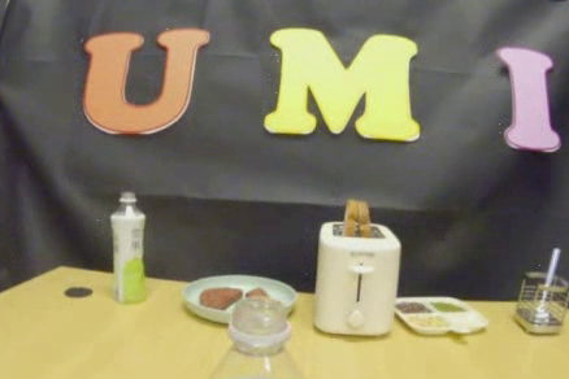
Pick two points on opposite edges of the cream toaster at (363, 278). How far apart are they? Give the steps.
Physical size ≈ 12.2 cm
Edges: (315, 276), (397, 281)
Apparent size = √((397 − 315)² + (281 − 276)²) = 82 px
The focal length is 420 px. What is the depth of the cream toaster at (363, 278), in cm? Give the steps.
Depth = focal length × physical size / apparent size = 420 × 12.2 / 82 = 62.5 cm
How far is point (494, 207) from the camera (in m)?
0.842
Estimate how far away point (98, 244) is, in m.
0.908
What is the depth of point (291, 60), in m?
0.860
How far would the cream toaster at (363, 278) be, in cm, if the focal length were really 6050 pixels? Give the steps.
Depth = focal length × physical size / apparent size = 6050 × 12.2 / 82 = 900.1 cm
